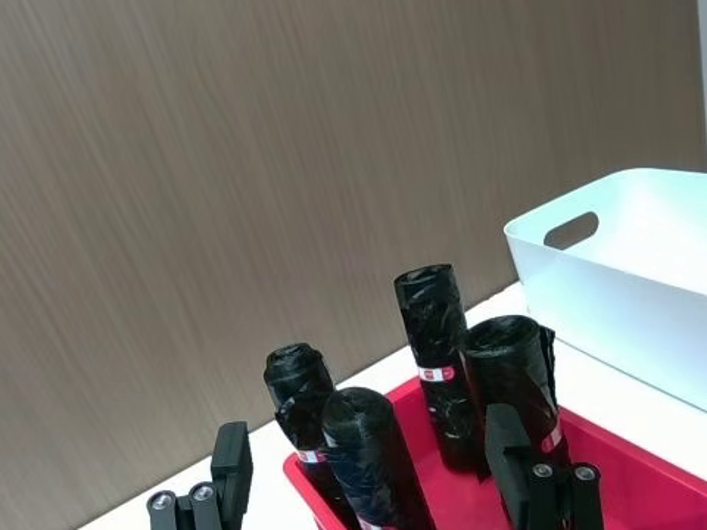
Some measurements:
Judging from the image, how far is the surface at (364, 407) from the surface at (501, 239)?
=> Approx. 0.448 m
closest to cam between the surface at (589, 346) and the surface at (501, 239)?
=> The surface at (589, 346)
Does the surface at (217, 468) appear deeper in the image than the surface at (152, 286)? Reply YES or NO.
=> NO
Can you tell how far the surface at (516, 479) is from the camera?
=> Approx. 0.159 m
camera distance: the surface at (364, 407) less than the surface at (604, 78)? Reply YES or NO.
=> YES
